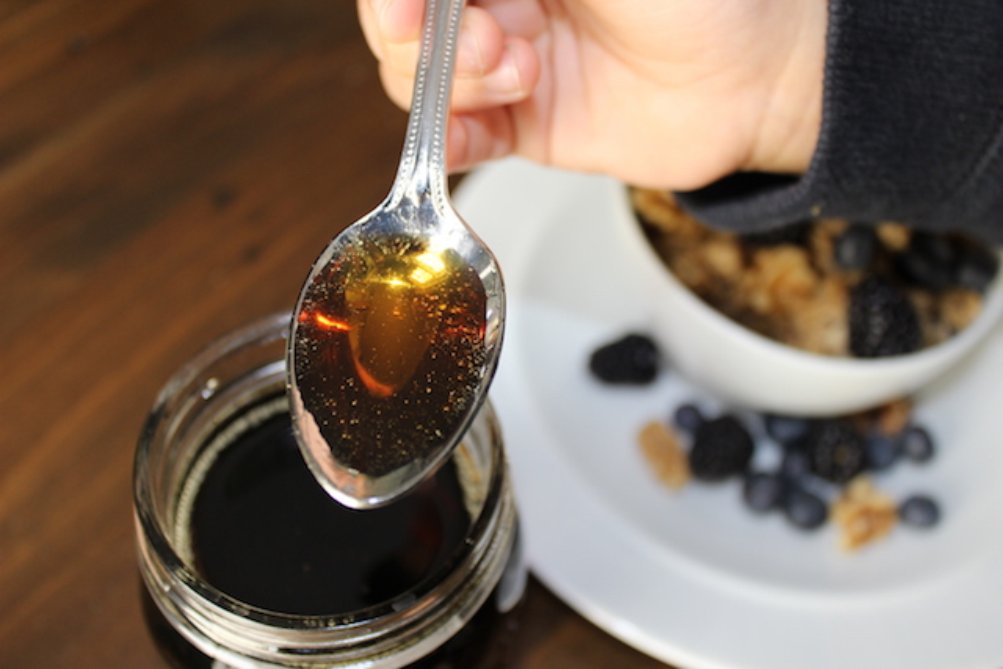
What is the depth value of the surface at column 105, row 383? No need to be exact. 382 millimeters
Which one is less deep in the scene, the blackberry at column 881, row 320 or the dark syrup on spoon? the dark syrup on spoon
What depth would a depth sensor at the camera report for the dark liquid in jar at column 312, row 530? No need to be exact. 300 millimeters
